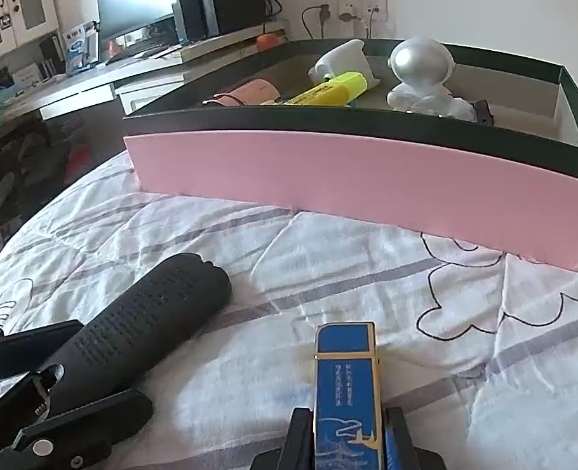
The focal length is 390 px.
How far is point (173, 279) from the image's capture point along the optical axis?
16.3cm

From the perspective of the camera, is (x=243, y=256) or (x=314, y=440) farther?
(x=243, y=256)

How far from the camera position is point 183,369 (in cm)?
13.4

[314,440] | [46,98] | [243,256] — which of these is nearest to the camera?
[314,440]

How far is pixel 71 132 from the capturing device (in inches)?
78.60

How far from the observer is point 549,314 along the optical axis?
125 mm

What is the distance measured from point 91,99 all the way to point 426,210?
4.252 ft

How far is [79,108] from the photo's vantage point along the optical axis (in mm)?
1196

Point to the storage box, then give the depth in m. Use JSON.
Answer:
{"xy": [371, 187], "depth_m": 0.180}

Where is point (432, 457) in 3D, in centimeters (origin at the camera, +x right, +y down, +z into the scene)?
(3.3, 5.1, 7.6)

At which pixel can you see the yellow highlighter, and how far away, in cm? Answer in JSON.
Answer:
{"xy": [336, 89], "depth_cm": 25.4}

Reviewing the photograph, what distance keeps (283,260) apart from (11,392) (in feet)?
0.434

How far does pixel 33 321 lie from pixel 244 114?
15.2 cm

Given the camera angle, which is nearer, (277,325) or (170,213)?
(277,325)

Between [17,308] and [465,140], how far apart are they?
9.61 inches

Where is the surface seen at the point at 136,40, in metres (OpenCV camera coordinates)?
(-0.684, -0.884, 1.491)

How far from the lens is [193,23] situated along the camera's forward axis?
3.490 ft

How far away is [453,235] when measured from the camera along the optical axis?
0.558 feet

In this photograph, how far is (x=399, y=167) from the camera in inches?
6.56
